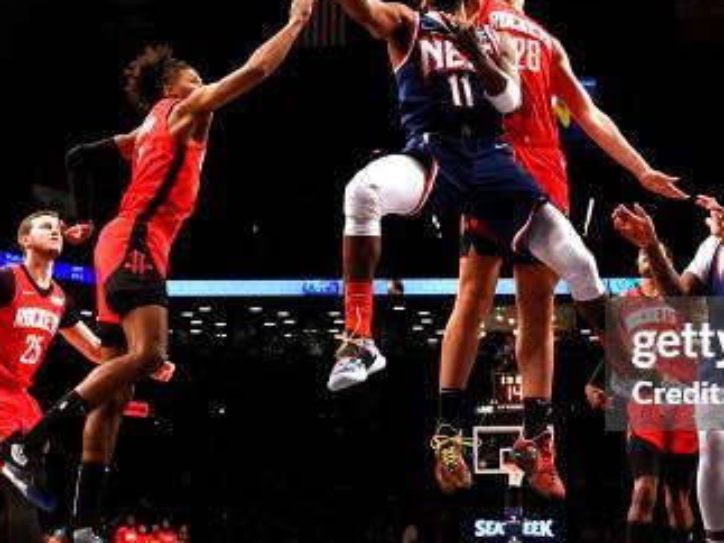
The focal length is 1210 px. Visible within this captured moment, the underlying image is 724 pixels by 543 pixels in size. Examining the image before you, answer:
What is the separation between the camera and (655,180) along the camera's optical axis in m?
5.47

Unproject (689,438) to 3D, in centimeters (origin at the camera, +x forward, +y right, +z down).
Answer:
(857, 234, 120)

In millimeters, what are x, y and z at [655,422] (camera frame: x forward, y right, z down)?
(8441, 2060, 1066)

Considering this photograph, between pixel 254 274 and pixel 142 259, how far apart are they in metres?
21.2

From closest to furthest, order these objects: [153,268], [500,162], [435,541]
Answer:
[500,162] < [153,268] < [435,541]

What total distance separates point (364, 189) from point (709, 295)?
8.68ft

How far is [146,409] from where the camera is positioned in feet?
87.0

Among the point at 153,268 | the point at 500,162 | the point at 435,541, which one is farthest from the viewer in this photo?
the point at 435,541

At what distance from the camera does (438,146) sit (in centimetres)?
502

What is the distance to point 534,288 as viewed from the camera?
5336mm

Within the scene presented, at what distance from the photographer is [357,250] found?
5.03 m

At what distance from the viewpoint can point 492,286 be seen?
5296 millimetres

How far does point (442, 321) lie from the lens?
96.2 ft

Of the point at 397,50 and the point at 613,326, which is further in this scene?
the point at 613,326

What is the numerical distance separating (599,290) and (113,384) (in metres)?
2.32

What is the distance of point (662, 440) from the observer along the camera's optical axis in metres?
8.46

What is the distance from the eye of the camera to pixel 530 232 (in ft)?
16.3

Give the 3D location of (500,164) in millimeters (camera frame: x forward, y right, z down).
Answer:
(4929, 568, -435)

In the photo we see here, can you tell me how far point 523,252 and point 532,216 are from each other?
0.27 m

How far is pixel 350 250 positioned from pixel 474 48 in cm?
98

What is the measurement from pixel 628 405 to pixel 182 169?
12.9 ft

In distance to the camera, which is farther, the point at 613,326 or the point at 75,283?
the point at 75,283

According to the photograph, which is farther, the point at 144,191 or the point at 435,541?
the point at 435,541
